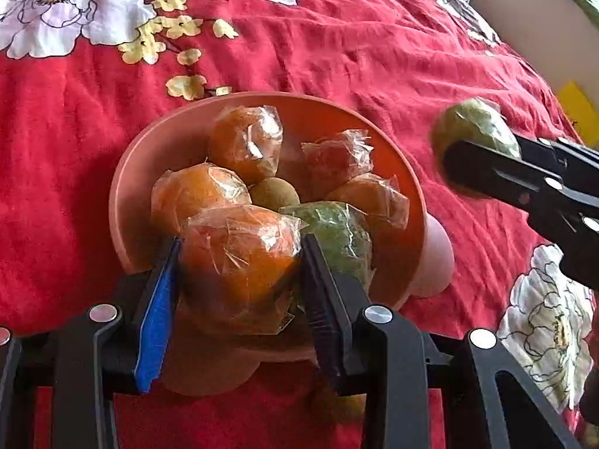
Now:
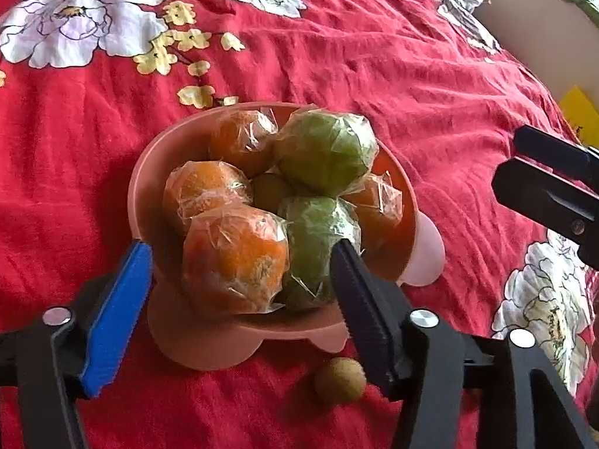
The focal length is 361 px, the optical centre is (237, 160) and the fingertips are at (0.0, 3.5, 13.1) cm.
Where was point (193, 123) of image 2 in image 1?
[184, 116]
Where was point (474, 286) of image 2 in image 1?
[481, 293]
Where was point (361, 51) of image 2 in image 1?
[360, 40]
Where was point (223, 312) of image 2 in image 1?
[220, 333]
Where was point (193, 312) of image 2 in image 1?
[188, 333]
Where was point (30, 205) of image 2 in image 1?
[5, 209]
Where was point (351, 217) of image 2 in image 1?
[362, 226]
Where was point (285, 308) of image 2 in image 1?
[287, 328]
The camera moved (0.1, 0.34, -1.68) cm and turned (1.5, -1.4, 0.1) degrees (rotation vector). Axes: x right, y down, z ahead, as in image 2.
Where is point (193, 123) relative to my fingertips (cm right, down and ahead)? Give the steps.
Same point in image 1: (184, 116)
Lens distortion: small
Without the rotation = (184, 116) rotated by (-1.5, 1.4, -0.1) degrees = (193, 126)
Shift in y = 126 − 123 = 3 px, too small to triangulate
Depth by eye ≈ 19.3 cm
Right of the camera = (x − centre x) × depth ÷ focal length = (193 − 237) × 19.3 ÷ 361 = -2.4 cm
Down from the camera = (y − centre y) × depth ÷ focal length = (123 − 160) × 19.3 ÷ 361 = -2.0 cm
Offset = (right, down, depth) − fingertips = (-2.4, -2.0, 19.3) − (0.0, 3.5, 13.1) = (-2.4, -5.5, 6.2) cm
Between the fingers? no
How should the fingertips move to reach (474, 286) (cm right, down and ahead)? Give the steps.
Same point in image 1: (481, 293)
Lens distortion: too large to triangulate
Depth by eye ≈ 17.3 cm
Right of the camera ≈ 14.2 cm
Down from the camera ≈ 7.6 cm
Offset = (right, down, depth) − fingertips = (14.2, 7.6, 17.3) − (0.0, 3.5, 13.1) = (14.2, 4.1, 4.2) cm
Between the fingers? no
